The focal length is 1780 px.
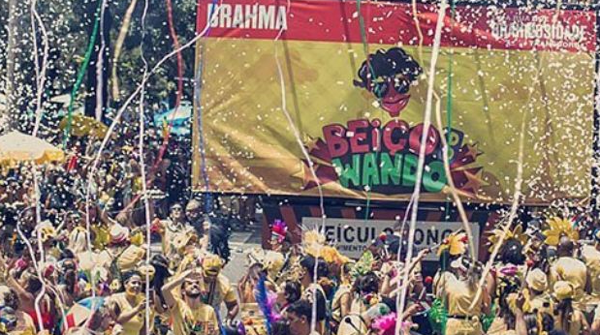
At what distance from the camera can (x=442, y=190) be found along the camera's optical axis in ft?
57.6

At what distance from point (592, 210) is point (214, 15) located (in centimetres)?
476

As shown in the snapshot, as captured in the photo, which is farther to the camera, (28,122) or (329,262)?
(28,122)

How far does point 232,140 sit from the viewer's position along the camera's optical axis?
17.4m

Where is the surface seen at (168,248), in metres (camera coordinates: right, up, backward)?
(-1.05, -0.64, -14.15)

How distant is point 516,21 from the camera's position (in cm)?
1676

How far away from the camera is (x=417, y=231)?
58.1 feet

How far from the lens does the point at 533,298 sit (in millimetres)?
11988

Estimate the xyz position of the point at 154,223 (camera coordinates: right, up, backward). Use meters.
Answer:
(-1.33, -0.51, -16.27)

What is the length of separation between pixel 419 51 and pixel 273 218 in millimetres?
2405

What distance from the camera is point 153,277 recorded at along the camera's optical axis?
11.8 meters

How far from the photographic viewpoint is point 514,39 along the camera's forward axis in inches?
662

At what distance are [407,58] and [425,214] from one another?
1.69 meters

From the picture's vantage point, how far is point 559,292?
38.0ft

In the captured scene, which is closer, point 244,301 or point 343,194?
point 244,301

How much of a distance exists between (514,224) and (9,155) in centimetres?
663

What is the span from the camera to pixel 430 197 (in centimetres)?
1762

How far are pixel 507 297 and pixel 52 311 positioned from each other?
310cm

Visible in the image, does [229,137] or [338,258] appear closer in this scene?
[338,258]

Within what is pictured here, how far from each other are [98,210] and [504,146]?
157 inches

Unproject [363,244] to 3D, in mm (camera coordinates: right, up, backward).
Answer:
(633, -763, -17567)

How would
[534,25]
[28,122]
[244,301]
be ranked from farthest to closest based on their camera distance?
[28,122] → [534,25] → [244,301]

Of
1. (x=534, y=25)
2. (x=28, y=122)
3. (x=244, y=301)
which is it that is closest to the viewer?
(x=244, y=301)
